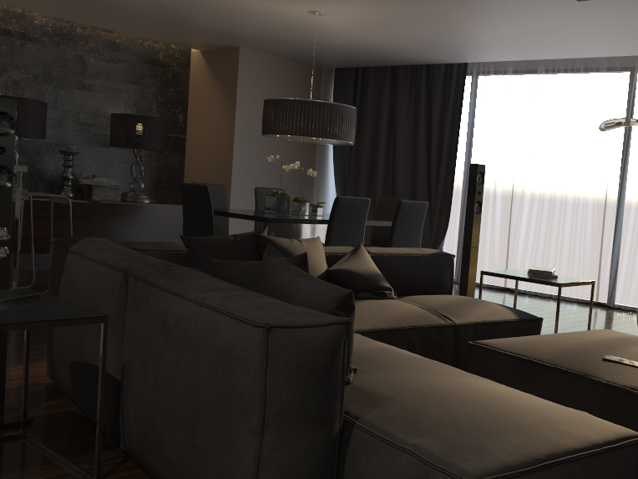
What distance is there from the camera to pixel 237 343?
78.8 inches

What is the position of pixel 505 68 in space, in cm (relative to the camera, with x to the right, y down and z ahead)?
(209, -193, 809)

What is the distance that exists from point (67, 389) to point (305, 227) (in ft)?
11.0

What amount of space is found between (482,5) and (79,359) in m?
3.99

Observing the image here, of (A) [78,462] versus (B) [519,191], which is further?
(B) [519,191]

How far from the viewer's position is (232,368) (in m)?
2.01

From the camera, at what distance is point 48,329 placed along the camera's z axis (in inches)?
138

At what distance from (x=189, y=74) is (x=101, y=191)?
6.41ft

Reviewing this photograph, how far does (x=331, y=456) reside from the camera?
203 centimetres

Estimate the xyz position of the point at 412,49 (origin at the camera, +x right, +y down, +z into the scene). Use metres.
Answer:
(0.97, -1.96, 7.56)

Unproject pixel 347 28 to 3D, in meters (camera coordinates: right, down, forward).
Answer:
(0.28, -1.96, 6.90)

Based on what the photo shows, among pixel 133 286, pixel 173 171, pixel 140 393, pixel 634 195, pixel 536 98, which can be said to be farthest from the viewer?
pixel 173 171

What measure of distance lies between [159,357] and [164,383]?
103 millimetres

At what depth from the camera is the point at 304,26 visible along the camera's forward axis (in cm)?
700

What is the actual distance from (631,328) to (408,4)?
3.33m

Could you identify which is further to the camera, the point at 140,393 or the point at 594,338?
the point at 594,338

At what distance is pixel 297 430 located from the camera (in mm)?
1942

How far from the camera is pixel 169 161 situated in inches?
359

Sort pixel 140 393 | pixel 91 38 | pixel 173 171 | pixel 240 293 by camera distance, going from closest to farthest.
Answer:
pixel 240 293 → pixel 140 393 → pixel 91 38 → pixel 173 171

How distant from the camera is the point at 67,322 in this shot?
2.41 meters

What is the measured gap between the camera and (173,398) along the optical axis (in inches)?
88.6

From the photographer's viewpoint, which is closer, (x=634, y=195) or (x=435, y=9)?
(x=435, y=9)

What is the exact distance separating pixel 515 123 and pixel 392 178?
68.4 inches
